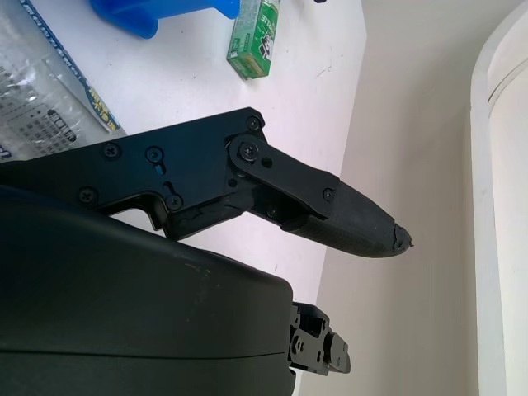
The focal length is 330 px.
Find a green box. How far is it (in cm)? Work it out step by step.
Position in the image: (256, 24)
Edges: (232, 34), (274, 41)
Apparent span = sqrt((274 - 232)**2 + (41 - 34)**2) = 43 px
Physical span ~ 4.0 cm
Distance = focal length * physical span / apparent span = 330 * 4.0 / 43 = 30.7 cm
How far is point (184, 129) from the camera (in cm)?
8.0
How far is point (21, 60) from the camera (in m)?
0.15
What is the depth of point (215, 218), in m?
0.09
